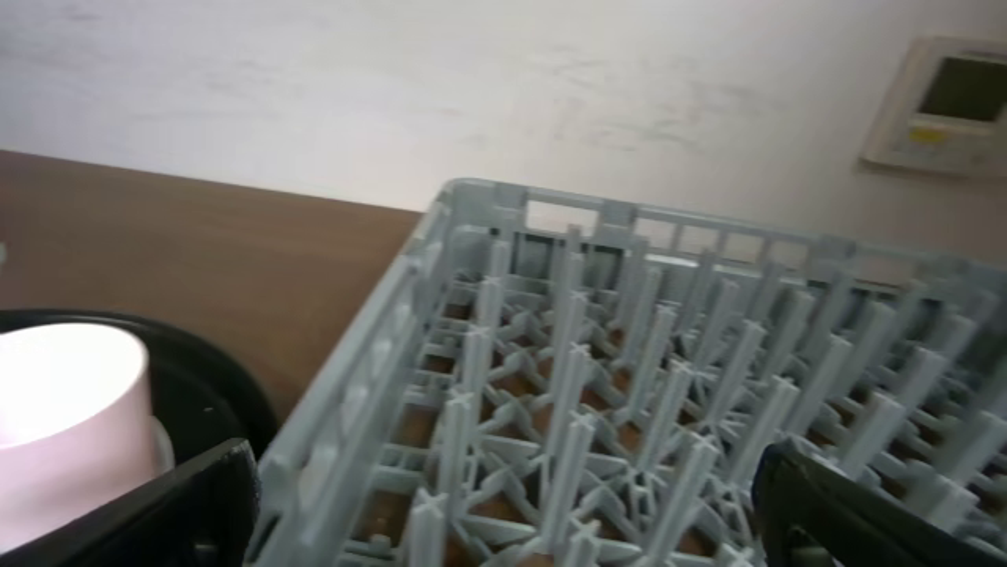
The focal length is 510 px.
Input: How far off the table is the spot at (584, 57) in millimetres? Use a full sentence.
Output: Measured up from the table, the spot at (584, 57) is at 199 millimeters.
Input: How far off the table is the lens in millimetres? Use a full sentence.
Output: The lens's height over the table is 254 millimeters.
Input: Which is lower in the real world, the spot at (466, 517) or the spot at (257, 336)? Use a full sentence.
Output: Of the spot at (466, 517) and the spot at (257, 336), the spot at (257, 336) is lower.
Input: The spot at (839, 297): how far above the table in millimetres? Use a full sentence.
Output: Measured up from the table, the spot at (839, 297) is at 66 millimeters.
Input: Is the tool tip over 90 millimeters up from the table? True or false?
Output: true
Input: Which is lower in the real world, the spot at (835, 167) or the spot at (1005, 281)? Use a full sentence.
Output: Of the spot at (835, 167) and the spot at (1005, 281), the spot at (1005, 281) is lower.
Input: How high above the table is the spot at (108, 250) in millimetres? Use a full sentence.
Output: Measured up from the table, the spot at (108, 250) is at 0 millimeters.
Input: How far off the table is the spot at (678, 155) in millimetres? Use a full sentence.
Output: Measured up from the table, the spot at (678, 155) is at 112 millimeters.
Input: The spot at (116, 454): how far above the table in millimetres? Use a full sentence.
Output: Relative to the table, the height of the spot at (116, 454) is 68 millimeters.
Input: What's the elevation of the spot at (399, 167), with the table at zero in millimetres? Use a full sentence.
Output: Relative to the table, the height of the spot at (399, 167) is 51 millimeters.
